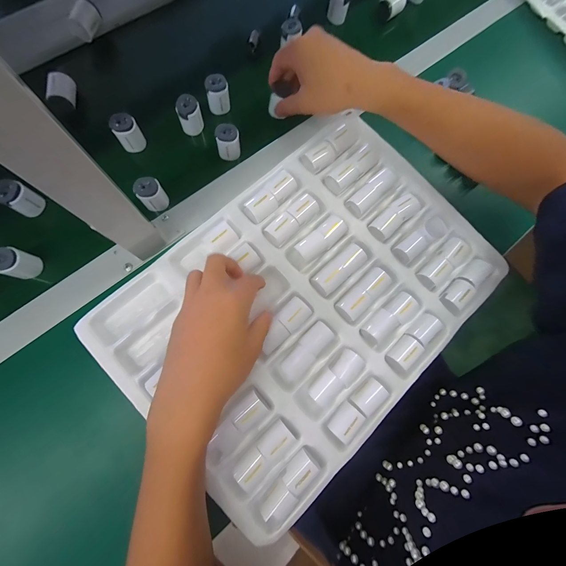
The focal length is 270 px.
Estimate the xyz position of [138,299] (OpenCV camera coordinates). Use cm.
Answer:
(-17.3, 2.0, 32.4)

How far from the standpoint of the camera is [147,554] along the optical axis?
21.0 cm

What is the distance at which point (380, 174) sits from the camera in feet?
1.17

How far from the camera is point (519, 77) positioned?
0.53 metres

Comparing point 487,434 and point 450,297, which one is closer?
point 487,434

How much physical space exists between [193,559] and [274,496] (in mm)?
85

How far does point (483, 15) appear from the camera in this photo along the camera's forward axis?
484 mm

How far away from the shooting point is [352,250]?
1.117 feet

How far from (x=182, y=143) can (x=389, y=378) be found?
0.45 meters

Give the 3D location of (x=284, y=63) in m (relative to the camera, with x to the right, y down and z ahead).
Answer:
(0.001, -0.272, 0.334)

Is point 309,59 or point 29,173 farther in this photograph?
point 309,59

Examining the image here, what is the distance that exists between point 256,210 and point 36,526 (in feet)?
3.13

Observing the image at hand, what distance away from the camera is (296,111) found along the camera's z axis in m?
0.36

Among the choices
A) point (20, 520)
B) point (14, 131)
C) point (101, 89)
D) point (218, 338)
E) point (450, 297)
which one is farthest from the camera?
point (20, 520)

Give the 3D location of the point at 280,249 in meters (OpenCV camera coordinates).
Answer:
(-0.004, -0.042, 0.341)

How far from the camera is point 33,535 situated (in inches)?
25.94

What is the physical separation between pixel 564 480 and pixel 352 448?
169 mm

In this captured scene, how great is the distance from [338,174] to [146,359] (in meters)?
0.33

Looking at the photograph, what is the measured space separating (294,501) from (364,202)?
1.148 ft

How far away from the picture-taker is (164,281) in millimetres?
327

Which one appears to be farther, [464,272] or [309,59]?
[464,272]

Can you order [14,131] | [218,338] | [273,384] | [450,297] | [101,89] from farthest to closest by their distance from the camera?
[101,89] → [450,297] → [273,384] → [218,338] → [14,131]

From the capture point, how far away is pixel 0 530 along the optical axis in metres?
0.58
